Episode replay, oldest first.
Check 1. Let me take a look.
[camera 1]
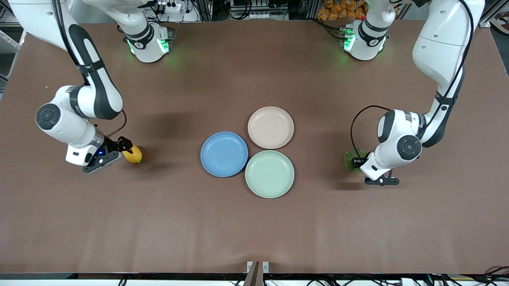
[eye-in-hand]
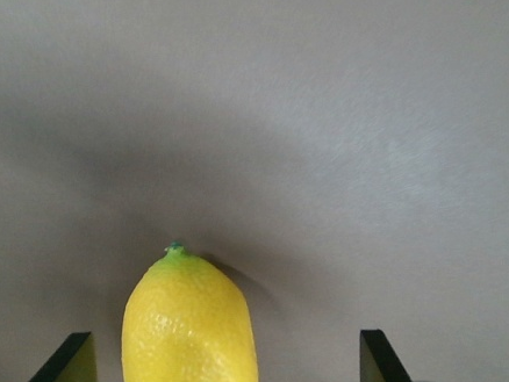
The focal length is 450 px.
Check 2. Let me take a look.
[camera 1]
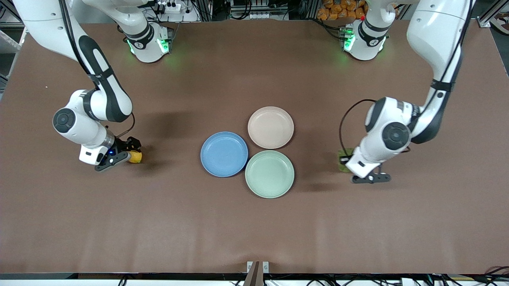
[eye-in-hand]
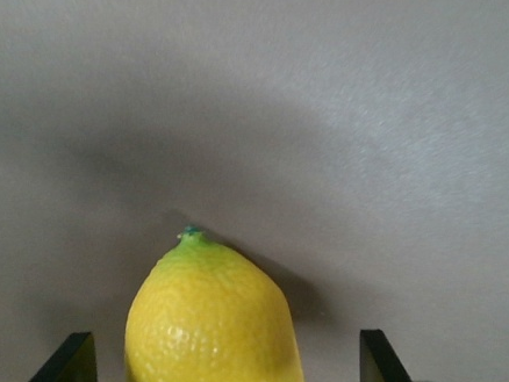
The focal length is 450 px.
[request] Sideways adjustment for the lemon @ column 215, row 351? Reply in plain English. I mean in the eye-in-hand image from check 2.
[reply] 0.2 centimeters left to line up with the lemon @ column 215, row 351.
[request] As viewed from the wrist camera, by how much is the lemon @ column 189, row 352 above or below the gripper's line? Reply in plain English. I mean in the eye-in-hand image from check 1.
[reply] Should be 1.5 centimeters down.
